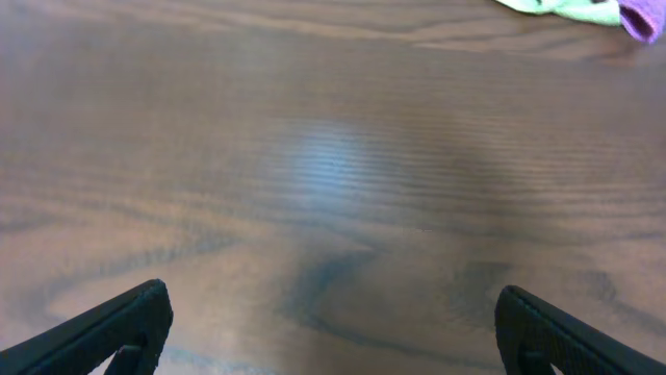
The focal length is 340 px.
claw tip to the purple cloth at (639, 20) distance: 37.0 centimetres.
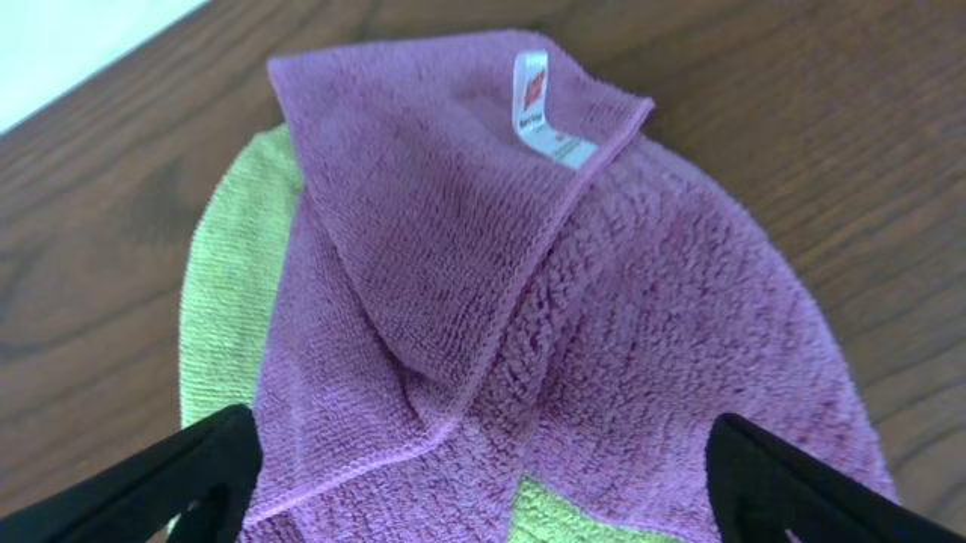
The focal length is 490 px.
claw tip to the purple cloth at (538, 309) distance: 3.8 centimetres.
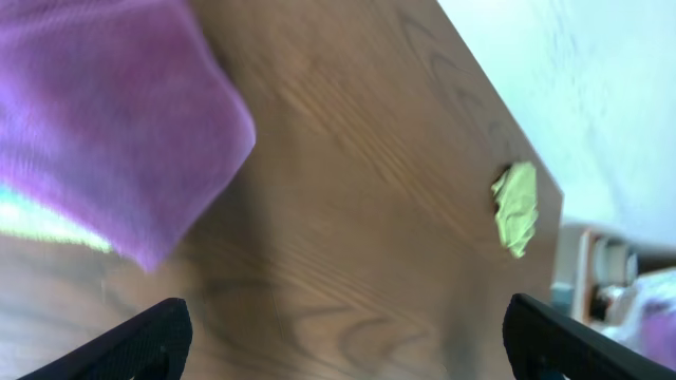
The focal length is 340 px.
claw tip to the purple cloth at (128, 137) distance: 16.4 centimetres.
